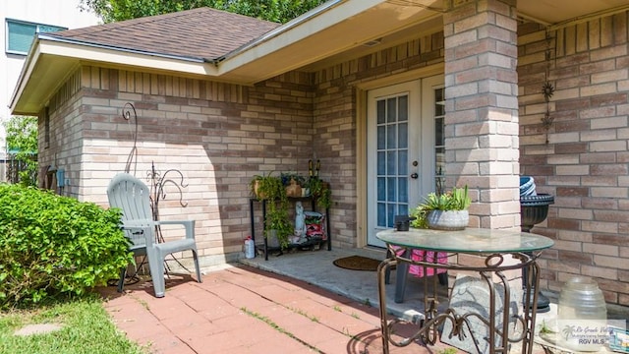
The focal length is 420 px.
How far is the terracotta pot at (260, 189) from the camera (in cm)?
513.7
